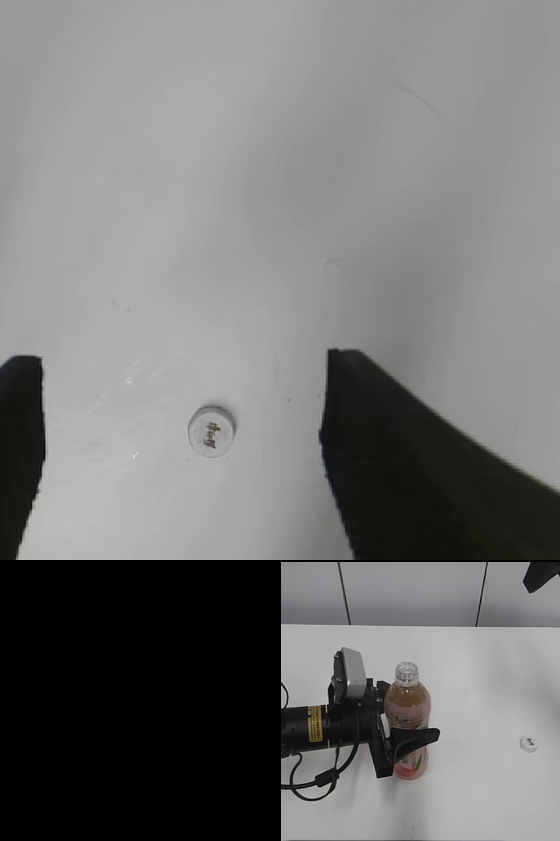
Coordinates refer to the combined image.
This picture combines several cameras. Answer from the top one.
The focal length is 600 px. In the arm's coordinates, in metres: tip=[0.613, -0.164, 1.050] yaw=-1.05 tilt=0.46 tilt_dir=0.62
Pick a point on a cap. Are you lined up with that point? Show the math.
Cap: pixel (213, 430)
Going straight down, the gripper lands at: (198, 323)
Offset right in the image ~ 0.010 m
Offset up in the image ~ -0.068 m
Image right, in the arm's axes = (cos(yaw), sin(yaw)) = (cos(-1.05), sin(-1.05)) = (0.498, -0.867)
Image up, in the arm's axes = (-sin(yaw), cos(yaw)) = (0.867, 0.498)
Move = offset right * image right + offset up * image up = 0.010 * (0.498, -0.867) + (-0.068) * (0.867, 0.498) = (-0.054, -0.043) m
Target = tip + move = (0.613, -0.164) + (-0.054, -0.043) = (0.559, -0.207) m
Length of the move = sqrt((-0.054)**2 + (-0.043)**2) = 0.069 m
Lined up (within 0.02 m)? 0.069 >= 0.02, so no
